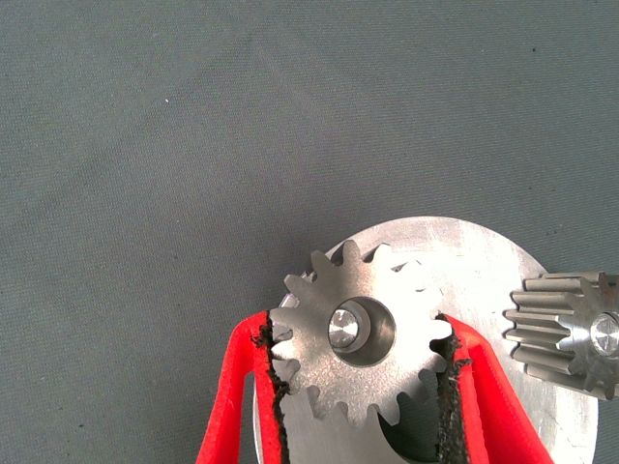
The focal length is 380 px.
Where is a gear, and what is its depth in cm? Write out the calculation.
Pixel: (358, 362)
Edges: (294, 275), (422, 388)
Apparent span = √((422 − 294)² + (388 − 275)²) = 171 px
Real span ≈ 3.8 cm
Distance = focal length × real span / apparent span = 380 × 3.8 / 171 = 8.4 cm
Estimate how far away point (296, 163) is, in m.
0.14
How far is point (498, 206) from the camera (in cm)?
16.0
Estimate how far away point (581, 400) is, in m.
0.15
